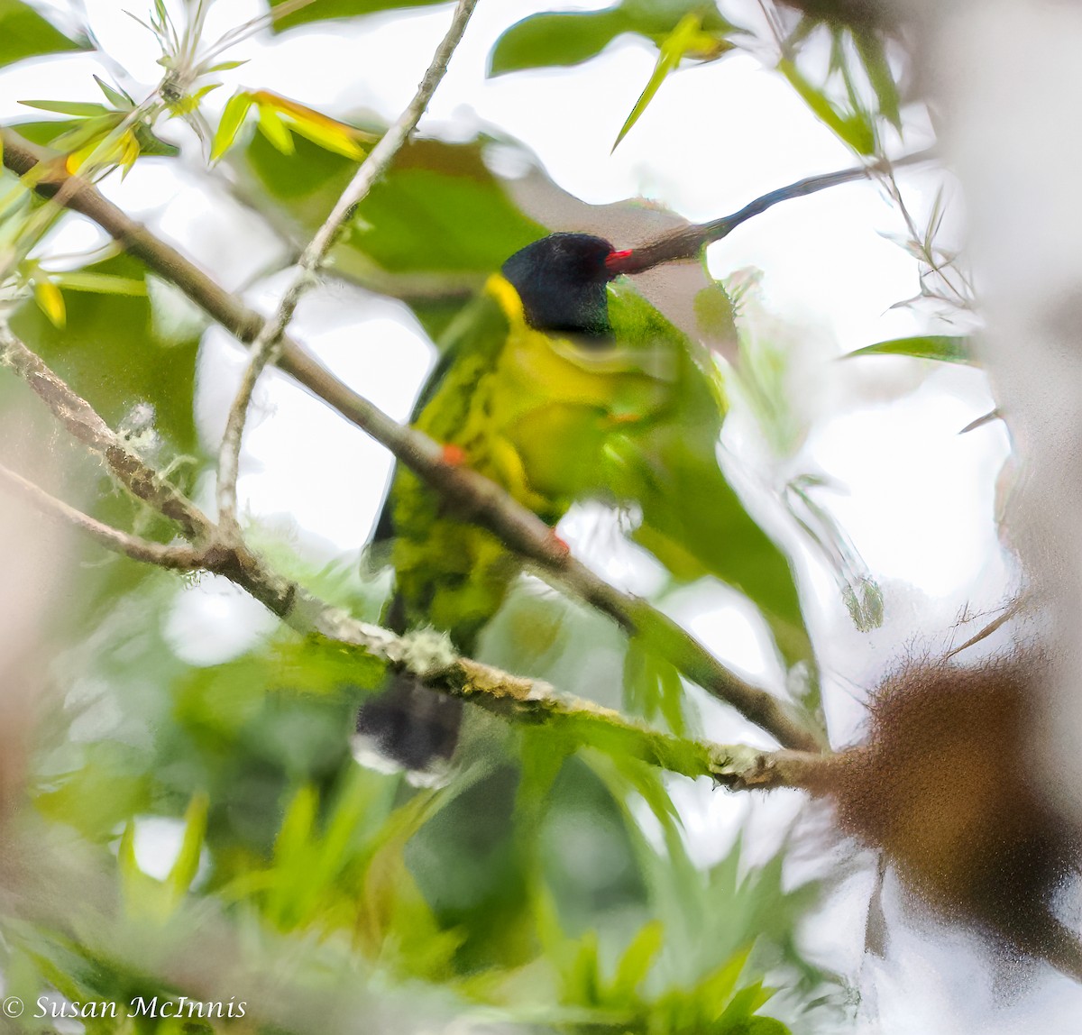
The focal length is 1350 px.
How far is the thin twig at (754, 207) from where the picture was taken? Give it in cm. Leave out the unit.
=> 42.7
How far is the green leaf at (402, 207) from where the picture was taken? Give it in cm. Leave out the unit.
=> 42.0
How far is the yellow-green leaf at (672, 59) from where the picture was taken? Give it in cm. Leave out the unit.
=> 43.8
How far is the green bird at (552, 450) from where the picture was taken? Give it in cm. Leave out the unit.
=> 43.5
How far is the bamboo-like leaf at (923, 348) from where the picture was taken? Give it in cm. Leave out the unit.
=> 41.8
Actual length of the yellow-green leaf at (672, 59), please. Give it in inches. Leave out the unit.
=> 2.1
